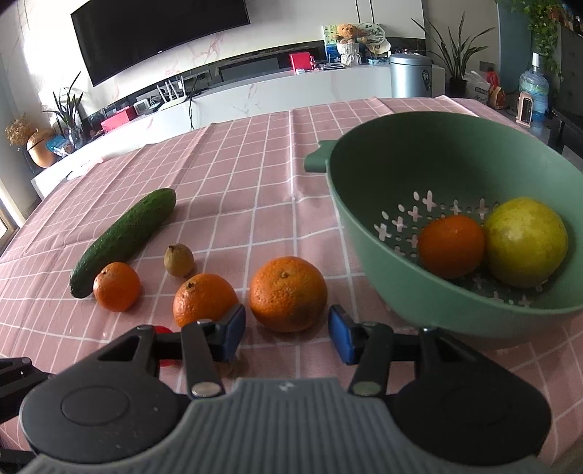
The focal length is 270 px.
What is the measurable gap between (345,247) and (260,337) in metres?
0.093

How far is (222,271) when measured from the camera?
21.4 centimetres

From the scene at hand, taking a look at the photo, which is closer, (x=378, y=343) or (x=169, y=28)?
(x=378, y=343)

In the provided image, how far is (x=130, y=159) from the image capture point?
49.9cm

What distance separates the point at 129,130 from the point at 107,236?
5.666 feet

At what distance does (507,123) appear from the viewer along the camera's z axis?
34.3 centimetres

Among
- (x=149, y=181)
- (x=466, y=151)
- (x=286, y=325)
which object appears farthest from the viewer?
(x=149, y=181)

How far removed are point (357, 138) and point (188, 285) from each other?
151mm

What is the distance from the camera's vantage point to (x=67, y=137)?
5.047 ft

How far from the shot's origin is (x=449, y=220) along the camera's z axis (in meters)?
0.151

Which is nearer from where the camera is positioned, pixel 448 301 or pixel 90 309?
pixel 448 301

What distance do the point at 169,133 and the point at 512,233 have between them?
1.836 metres

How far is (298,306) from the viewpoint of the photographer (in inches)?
5.79

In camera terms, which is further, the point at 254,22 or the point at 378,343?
the point at 254,22

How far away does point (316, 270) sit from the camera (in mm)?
160

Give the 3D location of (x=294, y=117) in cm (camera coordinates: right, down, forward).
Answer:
(1.2, -22.6, 45.1)

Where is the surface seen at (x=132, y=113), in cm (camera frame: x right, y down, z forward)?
(-113.7, -96.3, 160.3)

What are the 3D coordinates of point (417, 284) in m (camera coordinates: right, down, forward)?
(0.046, 0.014, 0.089)

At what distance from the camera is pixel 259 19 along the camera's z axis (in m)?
1.288

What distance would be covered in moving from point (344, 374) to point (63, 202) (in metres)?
0.646

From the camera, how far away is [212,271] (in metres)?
0.217

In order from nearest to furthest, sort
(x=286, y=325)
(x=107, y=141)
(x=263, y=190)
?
(x=286, y=325) < (x=263, y=190) < (x=107, y=141)

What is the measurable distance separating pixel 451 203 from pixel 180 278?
9.84 inches
